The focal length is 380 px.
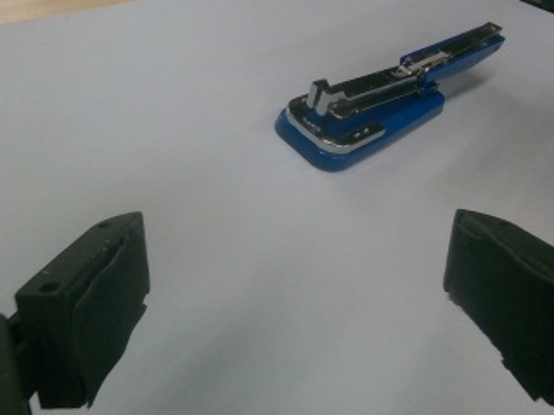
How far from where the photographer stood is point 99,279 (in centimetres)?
7.1

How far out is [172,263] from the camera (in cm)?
17.2

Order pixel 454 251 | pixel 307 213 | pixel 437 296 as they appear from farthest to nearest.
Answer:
pixel 307 213 → pixel 437 296 → pixel 454 251

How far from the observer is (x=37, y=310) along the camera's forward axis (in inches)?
2.42

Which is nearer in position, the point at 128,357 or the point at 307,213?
the point at 128,357

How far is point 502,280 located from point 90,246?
0.084 m

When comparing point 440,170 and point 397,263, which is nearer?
point 397,263

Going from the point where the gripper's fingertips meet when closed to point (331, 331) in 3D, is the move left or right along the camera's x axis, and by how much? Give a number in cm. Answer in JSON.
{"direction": "right", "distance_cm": 1.9}

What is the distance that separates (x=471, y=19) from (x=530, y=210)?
29.5 centimetres

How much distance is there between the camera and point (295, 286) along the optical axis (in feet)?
0.575

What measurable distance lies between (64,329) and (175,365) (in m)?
0.092

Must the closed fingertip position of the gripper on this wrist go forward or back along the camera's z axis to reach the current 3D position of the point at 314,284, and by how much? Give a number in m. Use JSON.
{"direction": "forward", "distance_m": 0.064}

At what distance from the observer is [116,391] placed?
13.5cm

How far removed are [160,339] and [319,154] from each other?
0.135 metres

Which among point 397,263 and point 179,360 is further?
point 397,263

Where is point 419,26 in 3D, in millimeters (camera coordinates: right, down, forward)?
(147, -187, 394)

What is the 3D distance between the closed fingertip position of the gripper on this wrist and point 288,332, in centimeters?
6.5

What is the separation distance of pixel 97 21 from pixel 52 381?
1.050 ft

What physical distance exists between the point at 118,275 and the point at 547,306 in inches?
3.19

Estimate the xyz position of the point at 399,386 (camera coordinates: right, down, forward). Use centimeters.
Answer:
(4.9, 7.3, 15.4)

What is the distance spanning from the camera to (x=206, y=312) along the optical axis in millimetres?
160

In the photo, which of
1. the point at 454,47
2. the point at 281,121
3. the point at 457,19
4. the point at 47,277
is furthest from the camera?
the point at 457,19

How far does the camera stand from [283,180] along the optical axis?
0.218 m

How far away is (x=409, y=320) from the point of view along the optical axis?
0.569 feet

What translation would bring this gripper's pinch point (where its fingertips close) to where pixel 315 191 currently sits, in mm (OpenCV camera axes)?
(18, -17, 103)

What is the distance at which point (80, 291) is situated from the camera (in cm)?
6.6

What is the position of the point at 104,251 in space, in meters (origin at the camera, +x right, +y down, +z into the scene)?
(-0.035, 0.009, 0.075)
